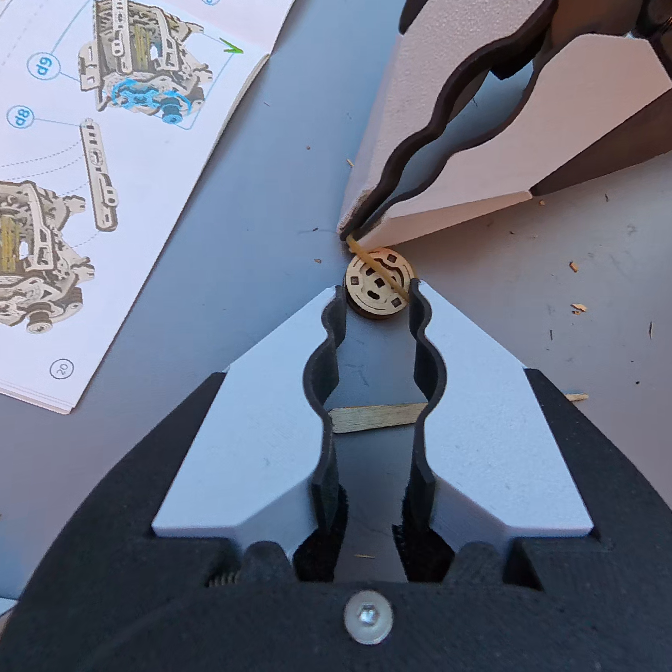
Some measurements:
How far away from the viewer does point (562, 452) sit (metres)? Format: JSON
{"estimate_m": 0.071}

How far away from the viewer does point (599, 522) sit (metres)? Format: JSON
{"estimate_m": 0.060}

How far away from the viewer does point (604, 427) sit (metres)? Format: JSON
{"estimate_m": 0.158}

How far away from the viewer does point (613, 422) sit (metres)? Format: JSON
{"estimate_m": 0.159}

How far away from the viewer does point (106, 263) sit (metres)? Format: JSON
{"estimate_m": 0.149}

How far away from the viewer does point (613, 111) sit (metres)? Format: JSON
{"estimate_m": 0.100}

